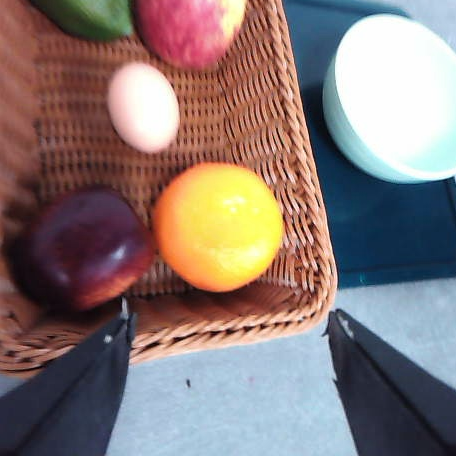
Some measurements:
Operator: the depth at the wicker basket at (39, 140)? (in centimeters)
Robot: 28.7 cm.
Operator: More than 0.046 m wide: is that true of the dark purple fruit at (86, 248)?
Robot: Yes.
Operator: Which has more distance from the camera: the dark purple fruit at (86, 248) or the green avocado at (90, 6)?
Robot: The green avocado.
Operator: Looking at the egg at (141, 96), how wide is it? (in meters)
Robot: 0.043 m.
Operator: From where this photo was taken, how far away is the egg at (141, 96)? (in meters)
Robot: 0.278 m.
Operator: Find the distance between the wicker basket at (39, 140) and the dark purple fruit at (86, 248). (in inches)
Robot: 4.1 in.
